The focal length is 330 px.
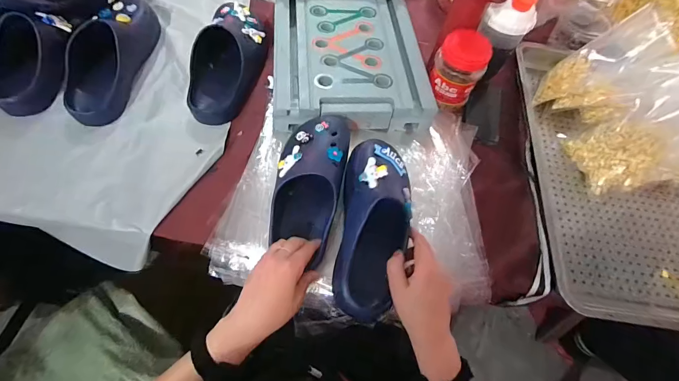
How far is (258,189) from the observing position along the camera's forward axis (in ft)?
1.84

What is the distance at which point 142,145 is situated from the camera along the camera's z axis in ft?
2.02

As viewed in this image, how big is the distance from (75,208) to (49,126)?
0.622ft

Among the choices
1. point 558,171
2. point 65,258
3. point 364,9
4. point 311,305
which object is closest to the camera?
point 311,305

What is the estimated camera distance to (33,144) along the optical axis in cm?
59.7

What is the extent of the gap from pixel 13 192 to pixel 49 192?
0.179ft

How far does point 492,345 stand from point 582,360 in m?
0.29

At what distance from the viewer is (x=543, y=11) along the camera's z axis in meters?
0.82

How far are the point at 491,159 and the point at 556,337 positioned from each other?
0.93m

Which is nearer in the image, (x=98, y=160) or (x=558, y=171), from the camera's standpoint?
(x=98, y=160)

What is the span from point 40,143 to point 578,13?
1.19 m

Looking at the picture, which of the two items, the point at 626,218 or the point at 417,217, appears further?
the point at 626,218

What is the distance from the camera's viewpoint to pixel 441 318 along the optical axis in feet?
1.32

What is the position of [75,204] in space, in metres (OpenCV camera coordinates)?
(-0.438, 0.024, 0.551)

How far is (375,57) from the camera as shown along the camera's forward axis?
2.204 feet

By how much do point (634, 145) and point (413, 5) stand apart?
24.06 inches

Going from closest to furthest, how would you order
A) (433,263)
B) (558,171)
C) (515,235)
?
(433,263) → (515,235) → (558,171)

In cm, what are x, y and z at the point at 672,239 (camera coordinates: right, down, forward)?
(62.8, 9.3, 62.7)

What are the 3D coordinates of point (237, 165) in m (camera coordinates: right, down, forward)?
(-0.183, -0.044, 0.596)

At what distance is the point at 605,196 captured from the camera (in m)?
0.64

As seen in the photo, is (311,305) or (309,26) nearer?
(311,305)

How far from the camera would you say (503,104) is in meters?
0.74

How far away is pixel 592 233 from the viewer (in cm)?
61.0
